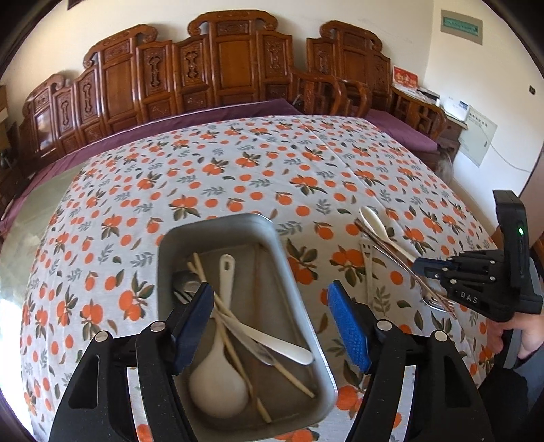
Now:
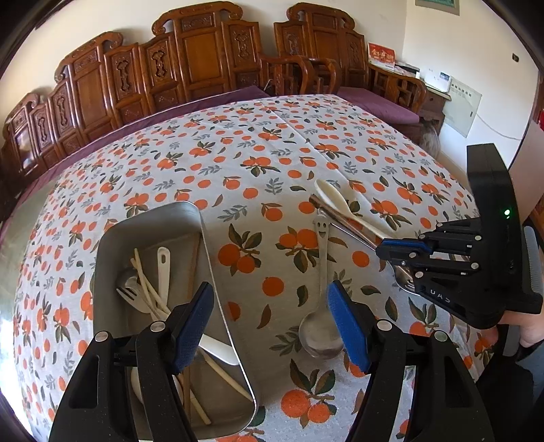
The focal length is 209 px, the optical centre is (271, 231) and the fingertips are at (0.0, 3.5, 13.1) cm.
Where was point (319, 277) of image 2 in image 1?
[366, 291]
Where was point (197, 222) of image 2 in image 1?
[263, 234]
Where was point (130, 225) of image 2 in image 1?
[193, 229]
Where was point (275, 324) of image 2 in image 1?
[332, 329]
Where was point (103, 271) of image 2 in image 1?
[163, 273]
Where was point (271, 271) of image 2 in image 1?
[326, 284]
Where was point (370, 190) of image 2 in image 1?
[402, 218]
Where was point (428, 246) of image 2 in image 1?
[454, 265]
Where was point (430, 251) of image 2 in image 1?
[456, 269]
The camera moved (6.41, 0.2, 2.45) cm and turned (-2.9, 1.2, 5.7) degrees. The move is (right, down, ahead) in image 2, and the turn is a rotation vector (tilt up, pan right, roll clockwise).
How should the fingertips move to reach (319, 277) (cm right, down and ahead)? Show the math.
In image 1: (366, 291)
Lens distortion: too large to triangulate
Depth ≈ 20.3 cm
Right of the camera ≈ 4.8 cm
Down from the camera ≈ 4.6 cm
From the fingertips = (right, down, depth) - fingertips = (4.8, 4.6, 20.3) - (0.0, 3.5, 13.1) = (4.8, 1.1, 7.2) cm
Would the fingertips close on that exact spot? no
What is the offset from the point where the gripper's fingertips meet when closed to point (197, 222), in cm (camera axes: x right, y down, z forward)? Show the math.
In image 1: (263, 234)
Lens distortion: small
Corrected for the turn = (263, 234) rotated by (2.9, -1.2, -5.7) degrees = (258, 224)
Shift in x = 258 - 197 = 61 px
Pixels from centre = 258 - 271 = -13 px
Depth = (focal length × move right - pixels from centre × move ahead) / shift = (209 × 6.41 - (-13) × 2.45) / 61 = (1339.69 - (-31.85)) / 61 = 1371.54 / 61 = 22.5 cm
Right of the camera ≈ -8.4 cm
Down from the camera ≈ -1.0 cm
From the fingertips = (right, down, depth) - fingertips = (-8.4, -1.0, 22.5) - (0.0, 3.5, 13.1) = (-8.4, -4.5, 9.4) cm
Would the fingertips close on that exact spot? no
